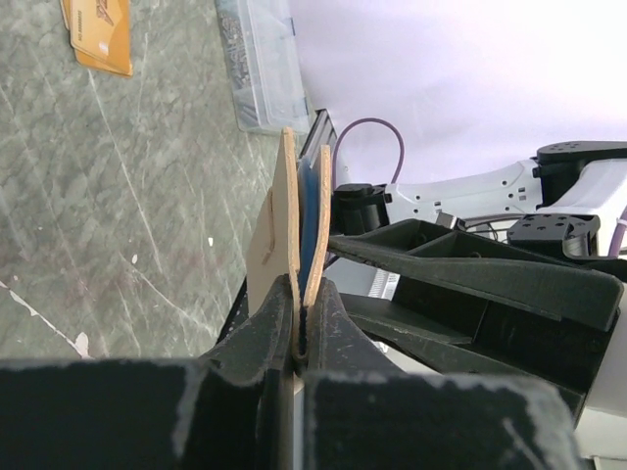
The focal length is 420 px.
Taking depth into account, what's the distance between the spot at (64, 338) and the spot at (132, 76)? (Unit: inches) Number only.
9.1
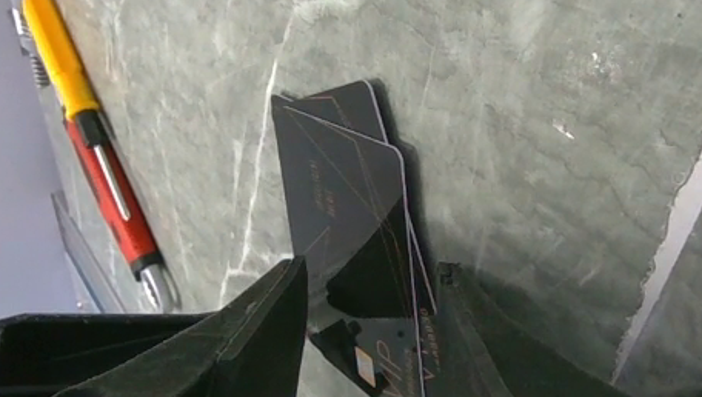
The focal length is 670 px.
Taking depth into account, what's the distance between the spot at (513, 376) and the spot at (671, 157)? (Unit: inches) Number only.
1.6
